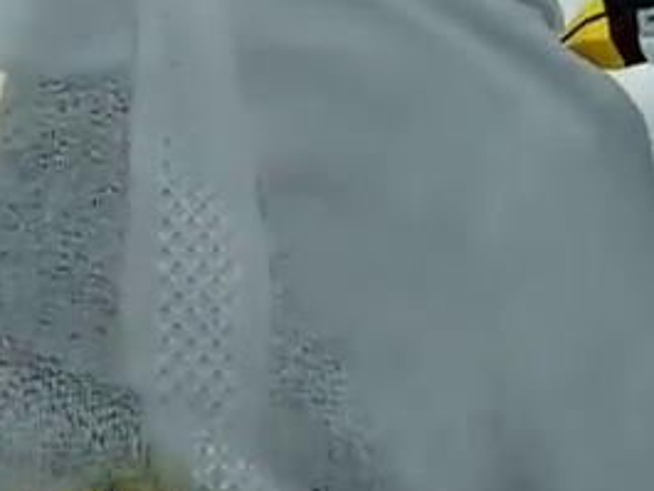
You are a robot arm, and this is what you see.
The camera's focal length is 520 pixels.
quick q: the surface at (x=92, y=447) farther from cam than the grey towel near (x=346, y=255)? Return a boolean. False
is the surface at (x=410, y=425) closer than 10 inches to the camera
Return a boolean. True
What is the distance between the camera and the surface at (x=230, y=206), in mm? The surface at (x=230, y=206) is at a depth of 147 millimeters.
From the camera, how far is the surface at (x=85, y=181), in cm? The distance from the camera to the surface at (x=85, y=181) is 13.4 centimeters.
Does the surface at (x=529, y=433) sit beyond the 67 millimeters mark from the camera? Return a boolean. True
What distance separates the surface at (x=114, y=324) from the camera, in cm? Measured from the camera, the surface at (x=114, y=324) is 11.8 centimeters away.
